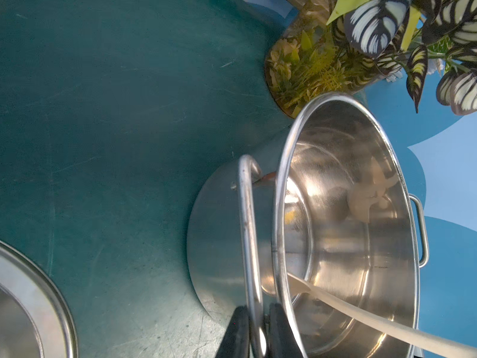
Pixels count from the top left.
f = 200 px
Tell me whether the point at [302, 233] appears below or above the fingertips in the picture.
Above
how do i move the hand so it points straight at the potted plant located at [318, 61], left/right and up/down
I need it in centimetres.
Right by 8.8 centimeters / up by 11.1 centimeters
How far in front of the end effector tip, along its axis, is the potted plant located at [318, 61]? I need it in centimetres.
Roughly 29.4 centimeters
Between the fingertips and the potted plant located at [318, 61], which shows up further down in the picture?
The fingertips
